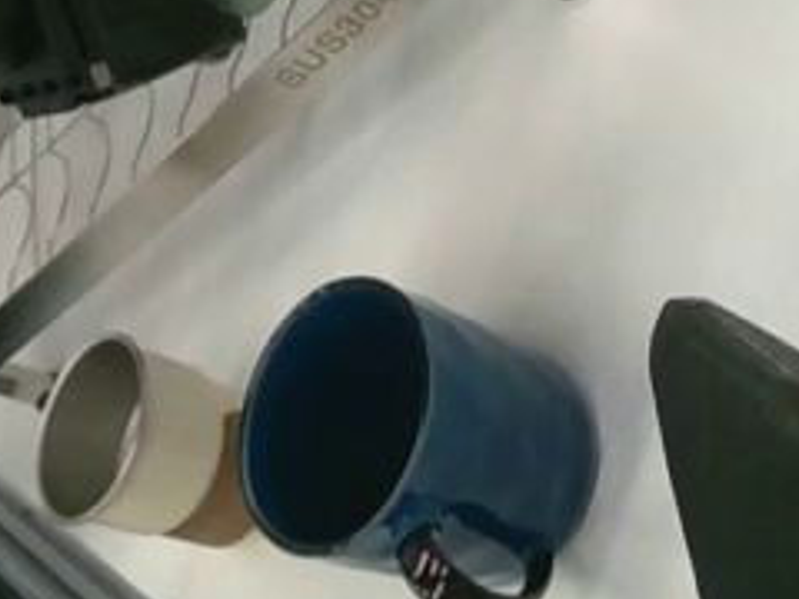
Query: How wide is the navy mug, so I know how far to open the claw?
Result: My estimate is 0.079 m.
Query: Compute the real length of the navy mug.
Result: Approximately 0.115 m.
